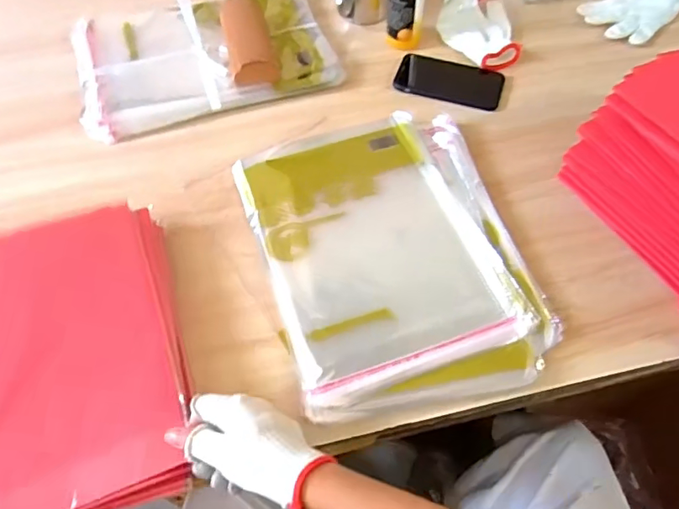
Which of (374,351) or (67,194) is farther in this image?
(67,194)

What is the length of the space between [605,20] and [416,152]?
408mm

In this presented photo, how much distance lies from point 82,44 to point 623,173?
0.745 m

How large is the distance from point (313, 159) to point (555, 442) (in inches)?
17.82

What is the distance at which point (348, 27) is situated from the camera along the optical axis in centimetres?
84.8

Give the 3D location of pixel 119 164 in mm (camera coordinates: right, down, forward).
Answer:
(-277, -114, 697)

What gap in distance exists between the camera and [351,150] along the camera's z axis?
0.683m

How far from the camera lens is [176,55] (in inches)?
30.84

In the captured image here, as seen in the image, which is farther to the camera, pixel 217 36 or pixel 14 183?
pixel 217 36

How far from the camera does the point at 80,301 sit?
0.518 m

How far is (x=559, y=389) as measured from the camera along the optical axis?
53.2 centimetres

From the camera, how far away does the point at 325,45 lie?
30.42 inches

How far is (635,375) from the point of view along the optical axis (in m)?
0.539

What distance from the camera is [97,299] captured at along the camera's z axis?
52.4 cm

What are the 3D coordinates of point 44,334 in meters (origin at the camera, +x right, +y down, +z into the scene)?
(-0.269, 0.074, 0.498)

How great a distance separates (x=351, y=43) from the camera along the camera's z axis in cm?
82.8

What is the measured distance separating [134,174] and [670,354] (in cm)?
64.9

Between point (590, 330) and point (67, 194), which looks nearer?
point (590, 330)

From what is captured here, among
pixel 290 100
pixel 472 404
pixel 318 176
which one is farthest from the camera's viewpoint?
pixel 290 100

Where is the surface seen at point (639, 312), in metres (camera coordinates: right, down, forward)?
(0.325, 0.062, 0.557)

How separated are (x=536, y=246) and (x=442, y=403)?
0.226m

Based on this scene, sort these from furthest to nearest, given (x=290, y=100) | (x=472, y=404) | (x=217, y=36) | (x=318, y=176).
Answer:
(x=217, y=36)
(x=290, y=100)
(x=318, y=176)
(x=472, y=404)

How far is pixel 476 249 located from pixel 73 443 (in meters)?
0.439
